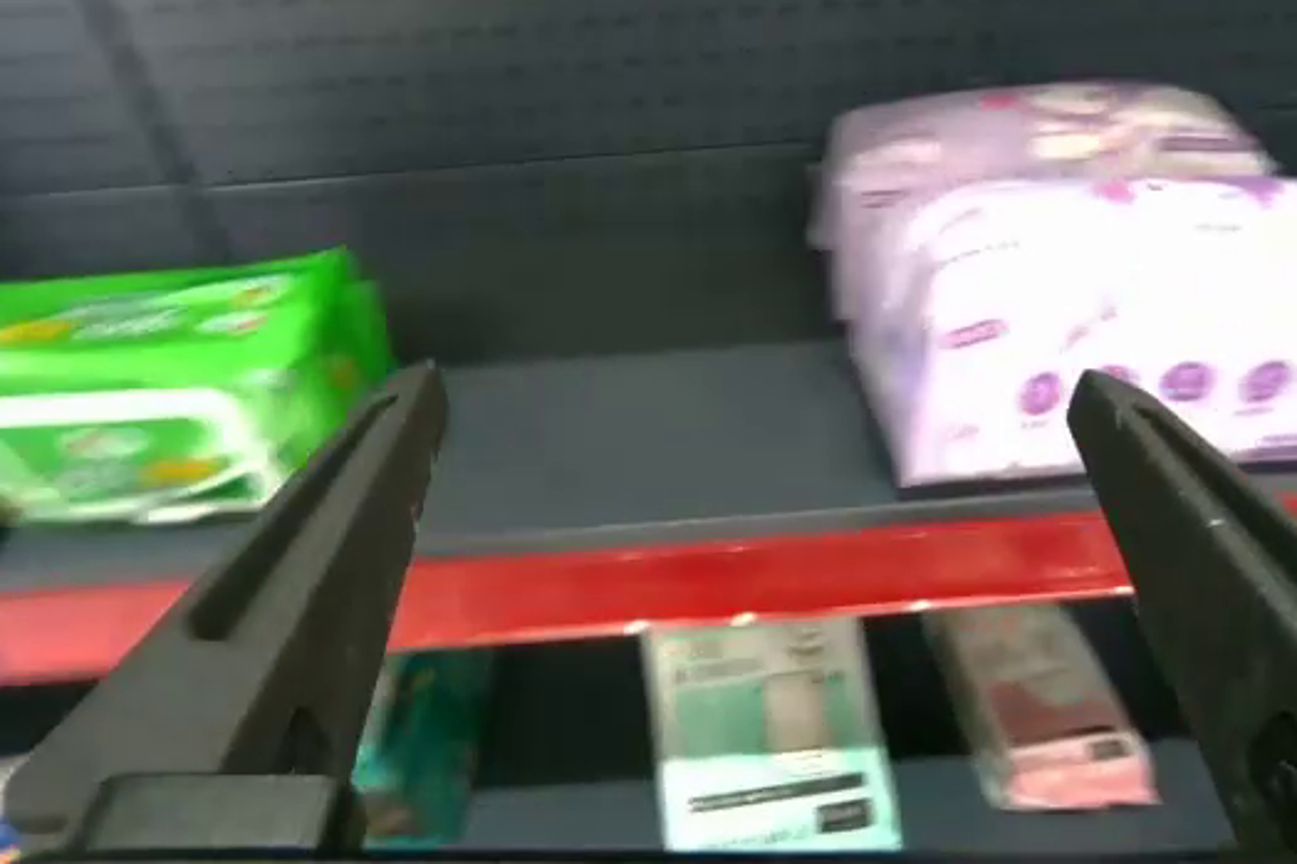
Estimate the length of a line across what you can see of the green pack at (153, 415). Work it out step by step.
Physical size ≈ 10.8 cm
Opposite edges: (140, 274), (163, 523)
Size in pixels = √((163 - 140)² + (523 - 274)²) = 250 px
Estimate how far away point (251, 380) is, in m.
0.309
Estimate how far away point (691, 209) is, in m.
0.562
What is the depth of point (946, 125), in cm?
41.3
